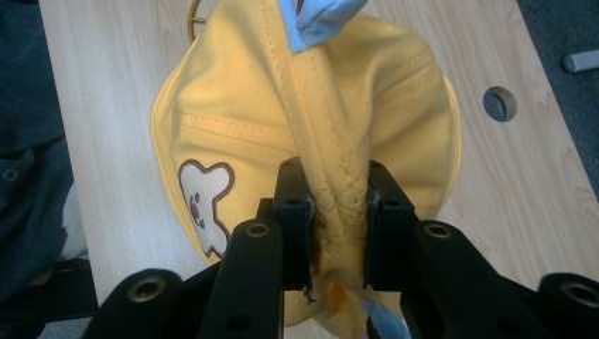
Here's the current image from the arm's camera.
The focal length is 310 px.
Quick one: pixel (307, 143) or pixel (110, 103), which is farther out from the camera? Answer: Pixel (110, 103)
Checking: how far is pixel (67, 116) from my camera right now? Answer: 326 mm
Camera-to-pixel (47, 147) range? Answer: 355 mm
Tell me how far into the scene pixel (394, 108) sits, measured from the camera. Answer: 131 mm
Give the depth of pixel (455, 197) relative to the camera. Answer: 374 mm
Pixel (232, 125) is how far from pixel (47, 147)? Answer: 353 mm
Tell me the distance from the viewpoint to pixel (232, 125). Answer: 123 mm
I need the actual distance from pixel (394, 108) to pixel (455, 197), not the on-screen one. Answer: 292 mm
